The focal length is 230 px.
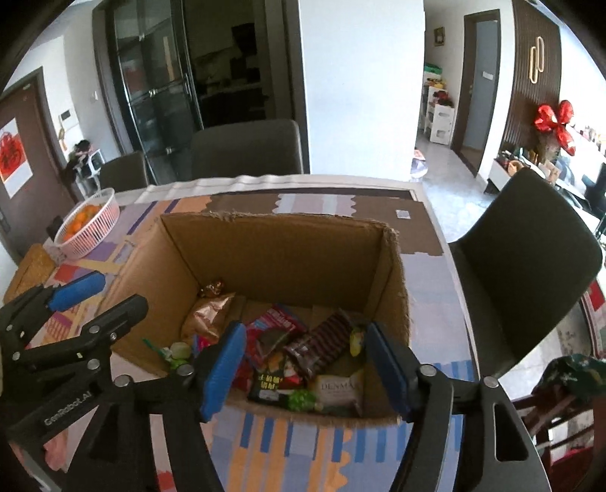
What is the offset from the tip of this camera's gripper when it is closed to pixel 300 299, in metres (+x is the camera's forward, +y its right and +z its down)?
(0.151, -0.009, 0.011)

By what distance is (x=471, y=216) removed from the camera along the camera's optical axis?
5.189 ft

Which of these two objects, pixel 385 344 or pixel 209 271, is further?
pixel 209 271

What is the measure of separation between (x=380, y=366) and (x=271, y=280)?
0.607ft

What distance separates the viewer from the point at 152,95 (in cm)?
107.8

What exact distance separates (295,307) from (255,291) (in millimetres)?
55

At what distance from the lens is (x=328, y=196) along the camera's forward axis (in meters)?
0.48

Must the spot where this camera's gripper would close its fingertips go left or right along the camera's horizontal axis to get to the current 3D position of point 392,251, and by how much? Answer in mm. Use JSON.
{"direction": "right", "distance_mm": 63}

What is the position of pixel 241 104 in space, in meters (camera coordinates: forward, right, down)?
(2.674, -0.918, -2.213)

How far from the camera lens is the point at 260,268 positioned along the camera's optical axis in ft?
0.81

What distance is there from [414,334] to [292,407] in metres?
0.17

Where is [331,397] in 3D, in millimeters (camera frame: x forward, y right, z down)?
(200, 25, 133)

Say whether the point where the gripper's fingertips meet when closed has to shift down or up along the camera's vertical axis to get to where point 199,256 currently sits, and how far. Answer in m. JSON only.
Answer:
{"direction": "up", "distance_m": 0.042}

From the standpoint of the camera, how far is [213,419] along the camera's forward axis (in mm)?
207

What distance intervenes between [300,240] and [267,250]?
37 mm

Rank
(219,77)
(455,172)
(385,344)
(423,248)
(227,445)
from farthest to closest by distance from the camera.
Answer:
(219,77) > (455,172) > (423,248) > (227,445) > (385,344)

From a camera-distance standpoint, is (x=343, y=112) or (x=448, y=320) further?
(x=343, y=112)

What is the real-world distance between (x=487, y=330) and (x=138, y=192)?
1.14 metres

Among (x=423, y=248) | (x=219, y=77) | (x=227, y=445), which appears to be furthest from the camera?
(x=219, y=77)

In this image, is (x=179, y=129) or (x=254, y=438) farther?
(x=179, y=129)

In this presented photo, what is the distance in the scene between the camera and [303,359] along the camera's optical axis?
221 mm

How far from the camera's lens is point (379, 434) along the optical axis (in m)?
0.19

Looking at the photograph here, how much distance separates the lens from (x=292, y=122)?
0.58m

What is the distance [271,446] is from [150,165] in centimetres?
211.3

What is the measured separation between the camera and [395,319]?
0.14m

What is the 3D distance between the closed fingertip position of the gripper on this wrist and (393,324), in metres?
0.06

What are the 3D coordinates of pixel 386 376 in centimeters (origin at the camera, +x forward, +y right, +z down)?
(8.3, 3.3, 4.7)
